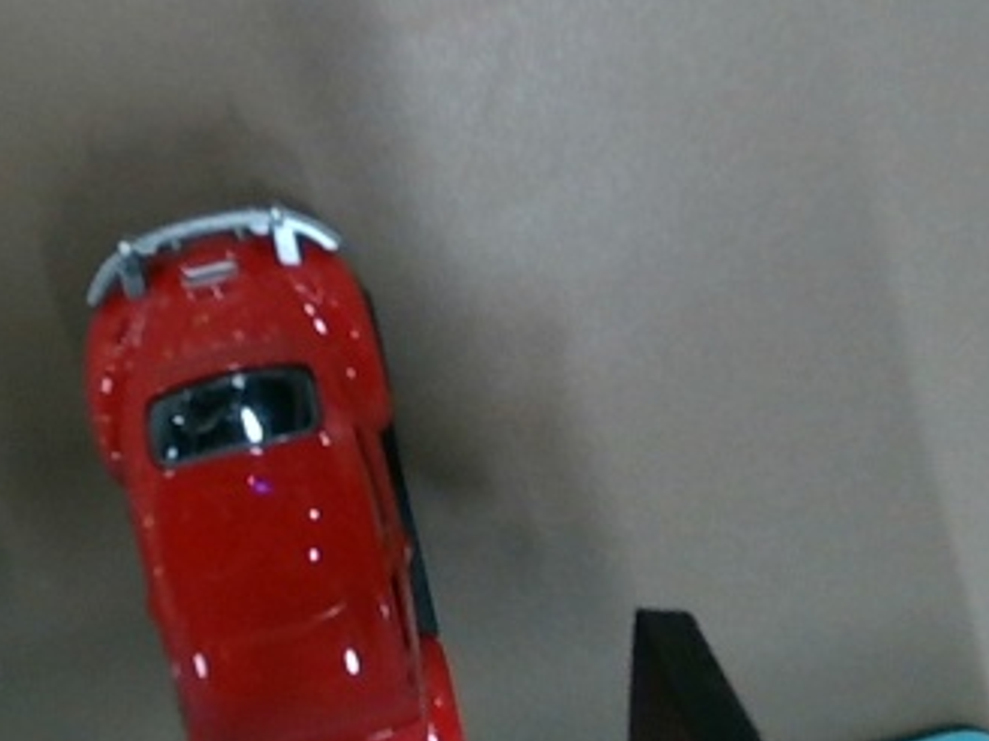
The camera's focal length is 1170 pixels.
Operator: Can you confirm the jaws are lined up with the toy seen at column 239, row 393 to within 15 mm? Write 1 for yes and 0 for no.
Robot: 0
